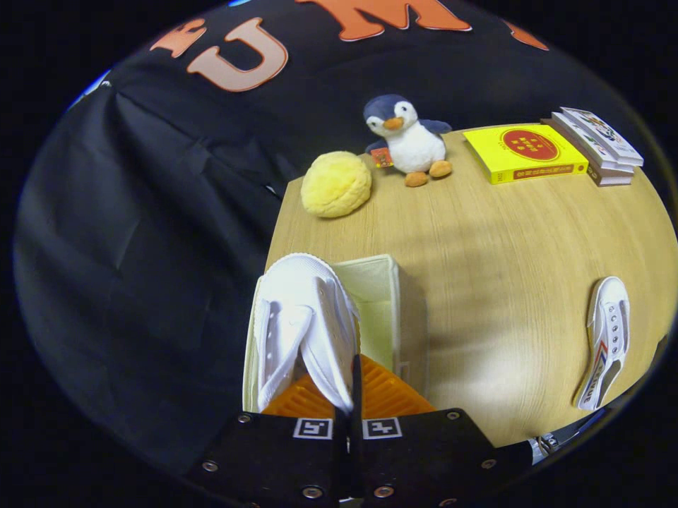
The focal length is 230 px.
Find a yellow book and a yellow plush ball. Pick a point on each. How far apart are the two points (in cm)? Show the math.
Yellow book: pixel (524, 152), depth ≈ 31.8 cm
Yellow plush ball: pixel (336, 185), depth ≈ 43.3 cm
Difference across the image ≈ 39.6 cm
Depth difference = 43.3 - 31.8 = 11.5 cm
Straight-line distance = √(difference across the image² + depth difference²) = √(39.6² + 11.5²) = 41.2 cm
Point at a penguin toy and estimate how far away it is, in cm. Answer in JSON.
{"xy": [409, 140], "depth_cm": 38.1}
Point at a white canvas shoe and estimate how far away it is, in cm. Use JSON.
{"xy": [301, 321], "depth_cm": 12.2}
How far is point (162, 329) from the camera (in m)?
0.58
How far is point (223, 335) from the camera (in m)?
0.80
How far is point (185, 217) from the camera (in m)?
0.72
